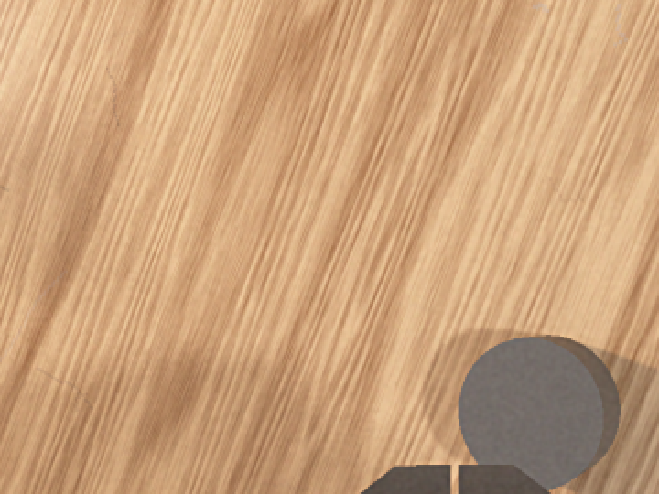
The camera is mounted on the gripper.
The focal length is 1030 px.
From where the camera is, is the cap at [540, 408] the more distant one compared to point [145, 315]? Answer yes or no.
no
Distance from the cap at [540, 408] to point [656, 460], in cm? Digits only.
2.3
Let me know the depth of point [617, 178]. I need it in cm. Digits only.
18.1
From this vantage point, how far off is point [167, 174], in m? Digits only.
0.226
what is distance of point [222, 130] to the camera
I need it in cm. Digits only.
22.1
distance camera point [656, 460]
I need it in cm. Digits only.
17.6
